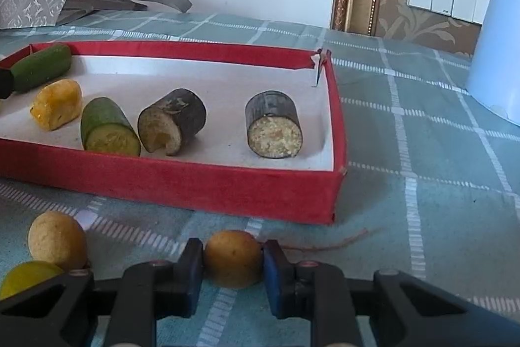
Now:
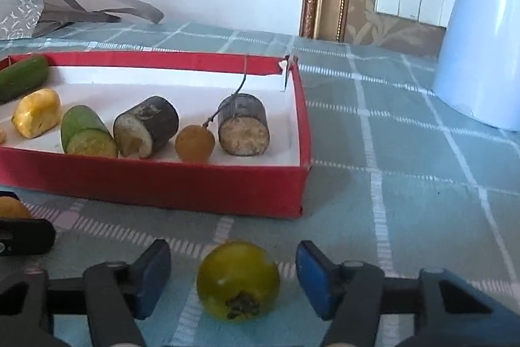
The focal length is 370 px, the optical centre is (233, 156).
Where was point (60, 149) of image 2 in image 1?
[79, 144]
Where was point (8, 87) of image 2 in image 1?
[28, 76]
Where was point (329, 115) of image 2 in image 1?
[362, 113]
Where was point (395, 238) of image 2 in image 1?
[430, 249]
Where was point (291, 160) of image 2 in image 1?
[324, 164]
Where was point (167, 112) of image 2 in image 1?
[195, 106]
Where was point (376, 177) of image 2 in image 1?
[410, 182]
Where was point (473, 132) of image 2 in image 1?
[508, 135]
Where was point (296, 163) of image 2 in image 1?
[330, 168]
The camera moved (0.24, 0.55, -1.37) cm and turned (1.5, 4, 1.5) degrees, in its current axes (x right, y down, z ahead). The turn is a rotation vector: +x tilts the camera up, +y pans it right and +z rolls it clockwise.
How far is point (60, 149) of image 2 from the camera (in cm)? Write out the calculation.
In image 1: (79, 144)
Lens distortion: too large to triangulate
Estimated depth: about 25.3 cm
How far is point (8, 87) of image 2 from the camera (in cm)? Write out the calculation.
In image 1: (28, 76)
Lens distortion: too large to triangulate
Estimated depth: about 31.5 cm
